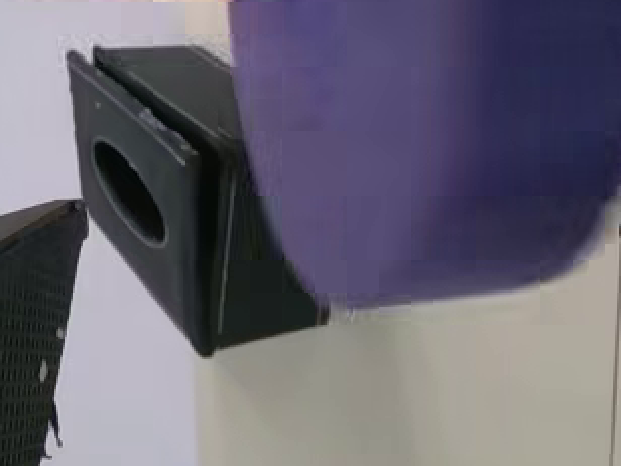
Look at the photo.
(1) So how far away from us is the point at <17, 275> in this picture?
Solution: Roughly 3in.
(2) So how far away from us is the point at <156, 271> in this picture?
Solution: Roughly 20in.
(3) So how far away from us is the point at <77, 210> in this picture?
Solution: Roughly 4in.
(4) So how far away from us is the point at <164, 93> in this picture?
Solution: Roughly 19in.
